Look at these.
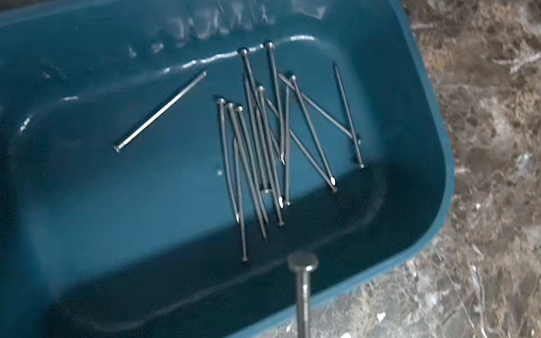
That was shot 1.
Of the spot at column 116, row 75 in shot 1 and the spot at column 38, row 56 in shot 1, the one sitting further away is the spot at column 116, row 75 in shot 1.
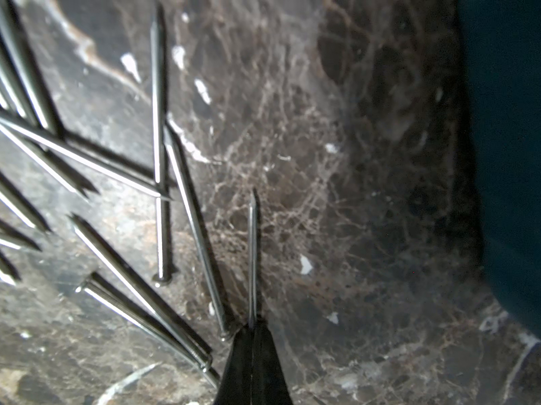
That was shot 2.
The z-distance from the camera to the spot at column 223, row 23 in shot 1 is 236 millimeters.
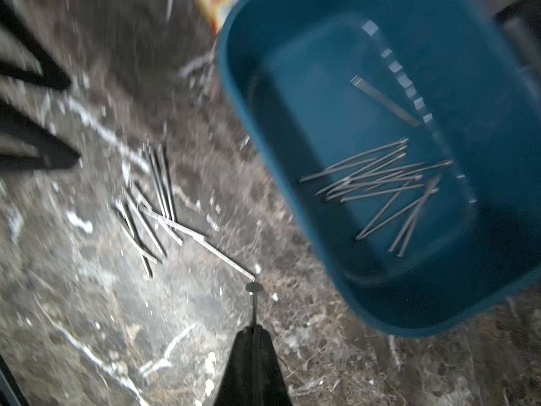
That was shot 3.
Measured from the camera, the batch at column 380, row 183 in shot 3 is 217 millimeters away.
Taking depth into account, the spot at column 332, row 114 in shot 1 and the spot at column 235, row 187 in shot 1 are 82 millimeters apart.
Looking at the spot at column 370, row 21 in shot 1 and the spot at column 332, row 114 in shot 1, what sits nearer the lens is the spot at column 370, row 21 in shot 1.
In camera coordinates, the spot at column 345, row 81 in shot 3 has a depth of 221 millimeters.
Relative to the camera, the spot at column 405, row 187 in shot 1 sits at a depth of 231 millimeters.
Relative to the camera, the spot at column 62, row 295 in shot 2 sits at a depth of 76 millimeters.
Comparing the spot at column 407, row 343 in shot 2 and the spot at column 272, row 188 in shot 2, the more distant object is the spot at column 407, row 343 in shot 2.
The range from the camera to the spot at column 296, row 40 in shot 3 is 216 millimeters.
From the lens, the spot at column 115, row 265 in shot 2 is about 73 millimeters away.
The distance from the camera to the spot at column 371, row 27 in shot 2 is 65 millimeters.
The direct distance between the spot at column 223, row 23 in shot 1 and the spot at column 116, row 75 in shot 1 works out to 71 millimeters.
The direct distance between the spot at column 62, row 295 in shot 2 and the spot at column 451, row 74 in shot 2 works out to 146 millimeters.
